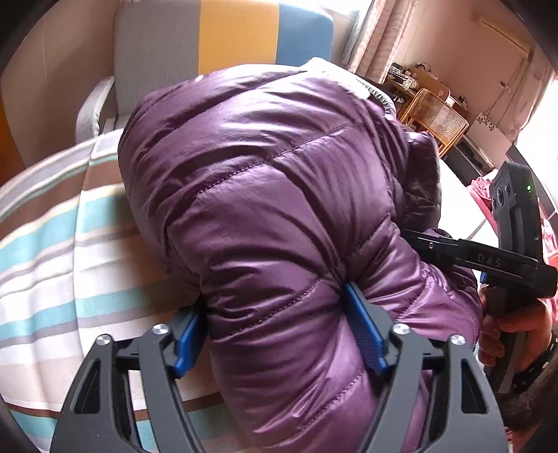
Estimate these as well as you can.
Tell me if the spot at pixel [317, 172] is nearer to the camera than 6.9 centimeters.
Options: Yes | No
No
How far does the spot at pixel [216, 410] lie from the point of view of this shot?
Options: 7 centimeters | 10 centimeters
10 centimeters
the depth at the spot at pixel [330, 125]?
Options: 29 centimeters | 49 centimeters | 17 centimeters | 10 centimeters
10 centimeters
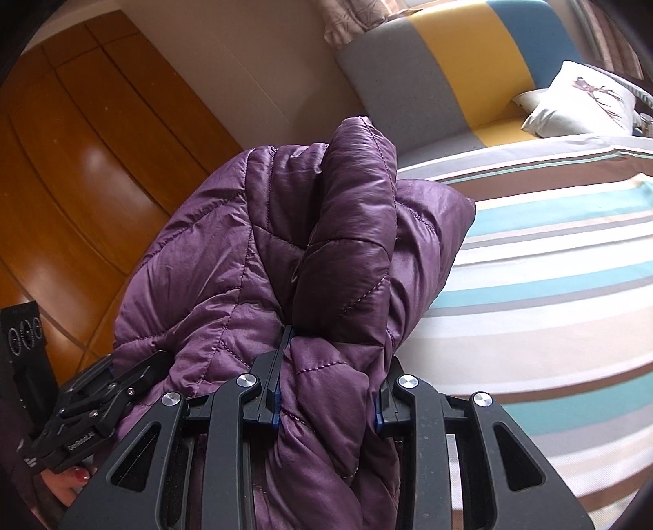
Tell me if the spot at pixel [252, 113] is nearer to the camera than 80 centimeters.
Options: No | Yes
No
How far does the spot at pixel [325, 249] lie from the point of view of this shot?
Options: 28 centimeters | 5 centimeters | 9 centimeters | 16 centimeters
9 centimeters
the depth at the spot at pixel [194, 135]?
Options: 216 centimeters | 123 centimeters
123 centimeters
